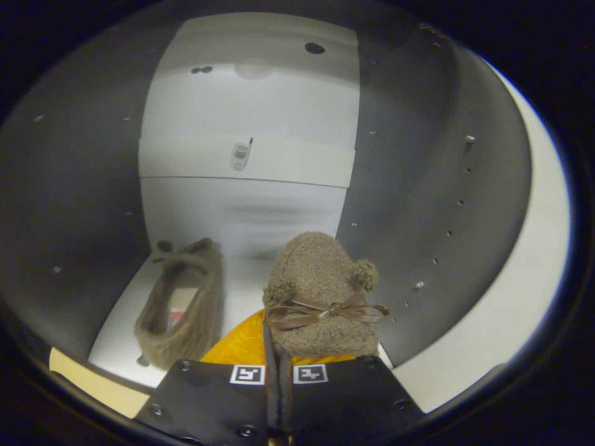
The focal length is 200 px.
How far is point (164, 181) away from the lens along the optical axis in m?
0.27

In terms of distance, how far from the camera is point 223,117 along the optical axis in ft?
0.83

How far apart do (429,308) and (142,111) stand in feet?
1.51

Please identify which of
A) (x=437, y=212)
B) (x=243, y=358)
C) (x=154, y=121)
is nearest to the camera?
(x=243, y=358)

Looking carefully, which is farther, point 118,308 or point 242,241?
point 242,241

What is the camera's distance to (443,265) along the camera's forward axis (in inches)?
5.27

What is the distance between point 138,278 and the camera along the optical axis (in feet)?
0.73

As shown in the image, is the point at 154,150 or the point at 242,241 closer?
the point at 154,150

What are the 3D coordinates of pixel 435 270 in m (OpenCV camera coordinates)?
(0.121, 0.045, 0.142)

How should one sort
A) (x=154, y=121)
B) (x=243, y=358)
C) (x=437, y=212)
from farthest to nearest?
1. (x=154, y=121)
2. (x=437, y=212)
3. (x=243, y=358)

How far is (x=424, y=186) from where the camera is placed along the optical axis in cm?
16.6

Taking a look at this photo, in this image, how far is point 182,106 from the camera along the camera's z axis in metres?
0.23

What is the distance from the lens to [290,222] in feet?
1.15

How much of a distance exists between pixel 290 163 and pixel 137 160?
25.0cm

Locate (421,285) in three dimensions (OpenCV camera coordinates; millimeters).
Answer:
(117, 64, 155)

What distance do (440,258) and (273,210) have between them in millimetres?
260

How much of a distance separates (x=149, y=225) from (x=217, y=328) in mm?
241

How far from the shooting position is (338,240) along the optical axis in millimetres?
360

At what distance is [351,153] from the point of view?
1.036 feet

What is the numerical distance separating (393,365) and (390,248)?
15.6 centimetres

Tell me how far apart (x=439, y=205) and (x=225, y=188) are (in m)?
0.29

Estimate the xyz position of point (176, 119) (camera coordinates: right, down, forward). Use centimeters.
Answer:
(-18.1, -18.7, 23.3)
